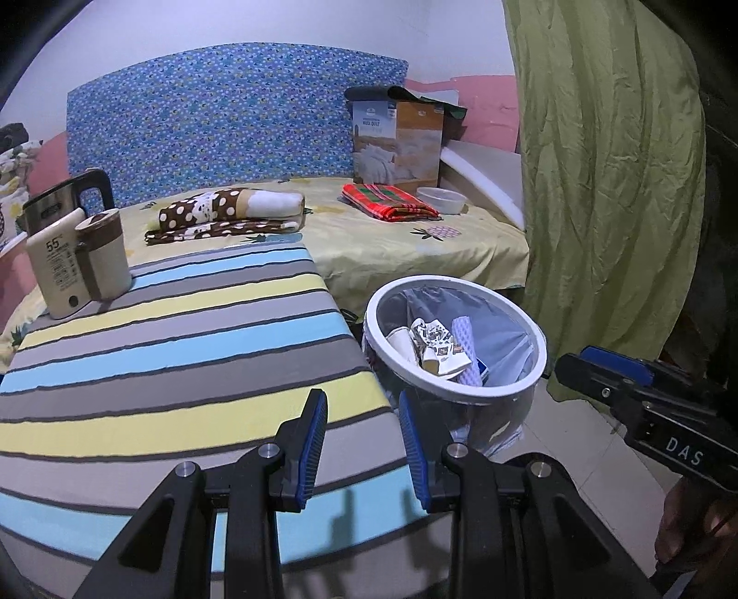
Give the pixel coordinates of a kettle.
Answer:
(60, 202)

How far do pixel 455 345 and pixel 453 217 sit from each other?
0.868 m

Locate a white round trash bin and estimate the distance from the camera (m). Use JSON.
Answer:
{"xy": [531, 378], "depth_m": 0.267}

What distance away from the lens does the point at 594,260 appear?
2.239 ft

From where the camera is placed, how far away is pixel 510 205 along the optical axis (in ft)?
3.235

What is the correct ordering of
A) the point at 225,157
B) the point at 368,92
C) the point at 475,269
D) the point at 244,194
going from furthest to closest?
1. the point at 225,157
2. the point at 368,92
3. the point at 475,269
4. the point at 244,194

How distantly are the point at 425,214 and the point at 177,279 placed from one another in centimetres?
84.0

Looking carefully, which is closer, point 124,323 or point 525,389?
point 525,389

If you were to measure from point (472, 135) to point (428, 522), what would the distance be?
153.5cm

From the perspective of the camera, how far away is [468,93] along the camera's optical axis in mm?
1033

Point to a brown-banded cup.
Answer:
(101,257)

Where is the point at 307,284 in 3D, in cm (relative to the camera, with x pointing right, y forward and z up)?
(-8.2, 39.1, 5.4)

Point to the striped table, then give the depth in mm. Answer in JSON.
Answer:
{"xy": [162, 350], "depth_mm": 259}

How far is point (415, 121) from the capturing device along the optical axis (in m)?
1.026

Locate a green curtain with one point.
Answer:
(608,175)

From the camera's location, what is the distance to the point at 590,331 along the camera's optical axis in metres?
0.780

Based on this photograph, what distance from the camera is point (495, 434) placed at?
30.9 cm

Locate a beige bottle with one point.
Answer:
[52, 271]

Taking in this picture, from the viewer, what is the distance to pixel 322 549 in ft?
0.455

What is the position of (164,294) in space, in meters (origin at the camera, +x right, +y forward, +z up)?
(-0.300, 0.344, 0.043)

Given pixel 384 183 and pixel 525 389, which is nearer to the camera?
pixel 525 389

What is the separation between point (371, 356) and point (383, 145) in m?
1.173

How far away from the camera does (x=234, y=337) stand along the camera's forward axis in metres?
0.291
